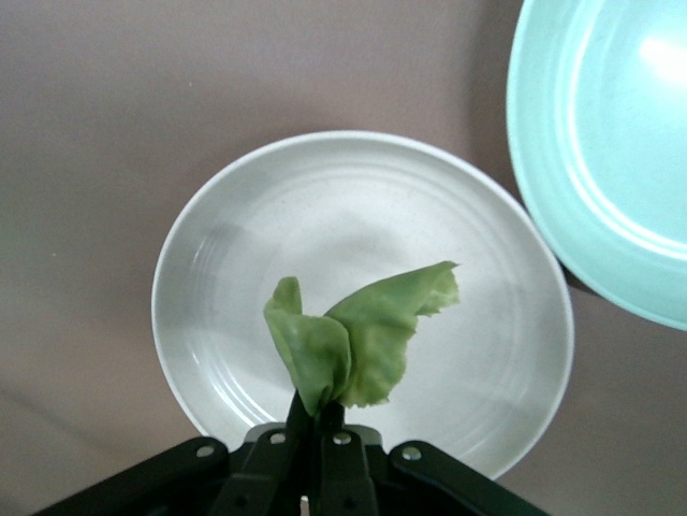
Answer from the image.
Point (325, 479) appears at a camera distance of 3.7 inches.
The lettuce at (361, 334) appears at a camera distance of 5.2 inches.
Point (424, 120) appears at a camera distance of 7.0 inches.
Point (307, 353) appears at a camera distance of 5.1 inches.
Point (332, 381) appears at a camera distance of 5.1 inches.
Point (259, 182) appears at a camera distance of 7.3 inches.
